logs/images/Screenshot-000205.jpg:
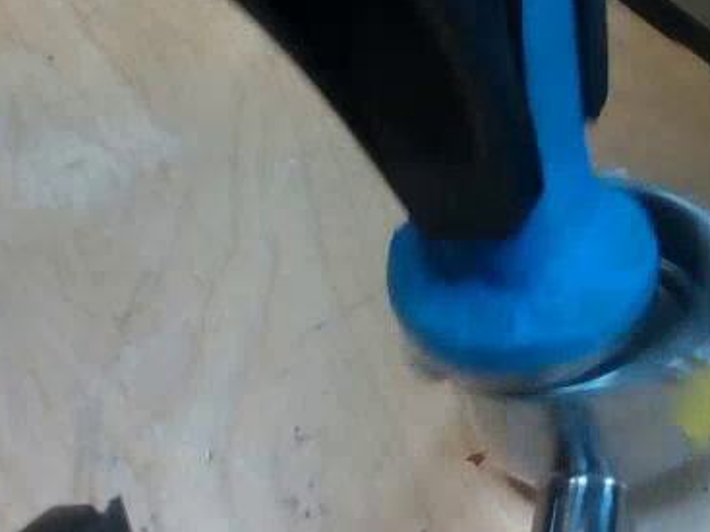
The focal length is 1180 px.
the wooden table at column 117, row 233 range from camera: 31 cm
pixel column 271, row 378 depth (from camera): 27 cm
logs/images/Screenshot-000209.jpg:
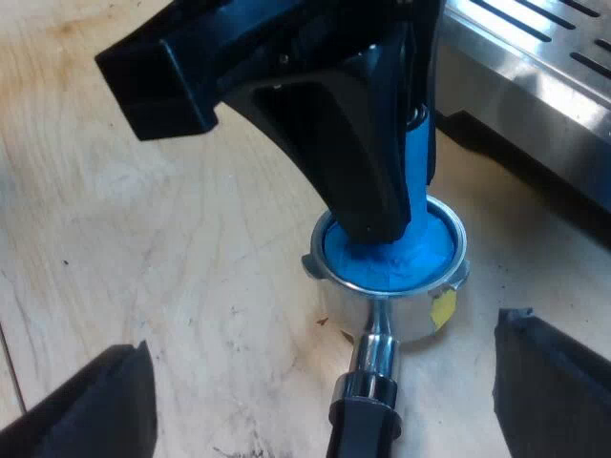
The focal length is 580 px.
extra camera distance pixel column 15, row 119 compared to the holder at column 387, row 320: 16 cm
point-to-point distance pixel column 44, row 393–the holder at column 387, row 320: 15 cm
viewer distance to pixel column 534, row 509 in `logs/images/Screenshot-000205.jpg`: 22 cm
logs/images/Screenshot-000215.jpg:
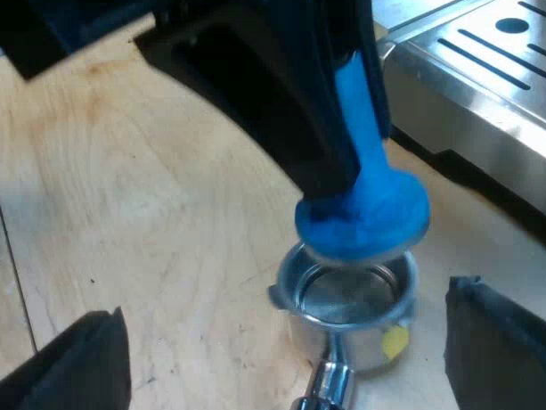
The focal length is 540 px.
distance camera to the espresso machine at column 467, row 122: 28 cm
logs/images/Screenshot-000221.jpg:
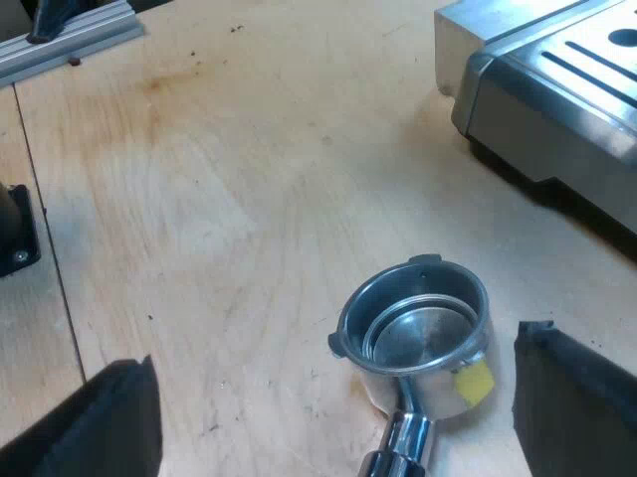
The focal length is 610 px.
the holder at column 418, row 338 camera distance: 25 cm
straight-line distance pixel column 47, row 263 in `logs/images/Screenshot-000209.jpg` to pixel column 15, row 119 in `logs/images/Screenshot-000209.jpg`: 13 cm
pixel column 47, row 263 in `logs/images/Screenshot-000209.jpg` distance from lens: 29 cm
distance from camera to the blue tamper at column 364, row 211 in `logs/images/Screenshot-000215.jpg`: 19 cm
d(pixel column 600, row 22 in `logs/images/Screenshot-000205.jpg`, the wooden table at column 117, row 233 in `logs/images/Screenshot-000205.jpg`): 16 cm
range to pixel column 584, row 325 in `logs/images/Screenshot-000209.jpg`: 24 cm
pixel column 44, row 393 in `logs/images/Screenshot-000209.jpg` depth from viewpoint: 25 cm
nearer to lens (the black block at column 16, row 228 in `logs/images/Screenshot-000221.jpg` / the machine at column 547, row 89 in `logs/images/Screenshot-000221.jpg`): the machine
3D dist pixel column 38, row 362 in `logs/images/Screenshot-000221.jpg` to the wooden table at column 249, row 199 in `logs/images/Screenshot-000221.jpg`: 14 cm
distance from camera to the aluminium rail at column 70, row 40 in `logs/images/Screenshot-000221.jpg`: 51 cm
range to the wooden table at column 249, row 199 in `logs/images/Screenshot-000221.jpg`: 36 cm
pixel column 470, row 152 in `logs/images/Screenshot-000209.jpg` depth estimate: 31 cm
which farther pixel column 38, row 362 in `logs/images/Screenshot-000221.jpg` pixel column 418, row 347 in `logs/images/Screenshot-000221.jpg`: pixel column 38, row 362 in `logs/images/Screenshot-000221.jpg`
